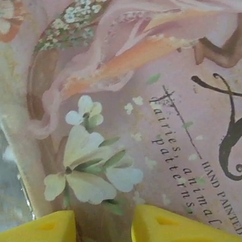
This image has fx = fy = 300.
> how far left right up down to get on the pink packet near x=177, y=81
2.5 centimetres right; 3.7 centimetres up
